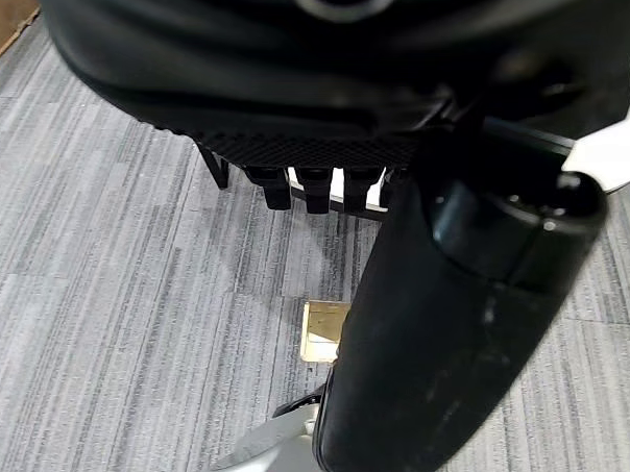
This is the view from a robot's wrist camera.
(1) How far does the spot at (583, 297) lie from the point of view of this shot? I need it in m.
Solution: Looks like 0.639 m.
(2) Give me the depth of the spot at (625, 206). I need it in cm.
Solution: The camera is 72.6 cm from the spot at (625, 206).
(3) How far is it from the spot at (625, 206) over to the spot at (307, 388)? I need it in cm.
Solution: Estimated: 86.0 cm.
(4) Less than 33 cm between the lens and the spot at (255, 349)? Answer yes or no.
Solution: no
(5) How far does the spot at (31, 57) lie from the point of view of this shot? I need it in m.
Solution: I'd estimate 1.009 m.
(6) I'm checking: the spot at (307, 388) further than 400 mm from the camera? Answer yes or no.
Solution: yes
